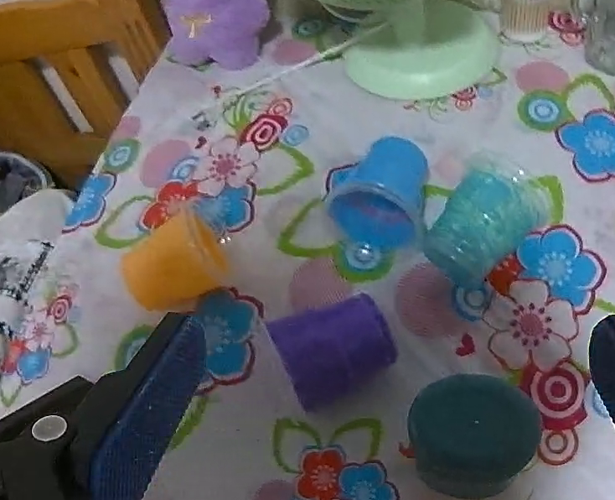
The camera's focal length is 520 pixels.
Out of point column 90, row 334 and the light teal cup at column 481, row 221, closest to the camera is the light teal cup at column 481, row 221.
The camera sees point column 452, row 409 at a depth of 0.23 meters.
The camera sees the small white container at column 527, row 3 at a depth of 0.46 meters.
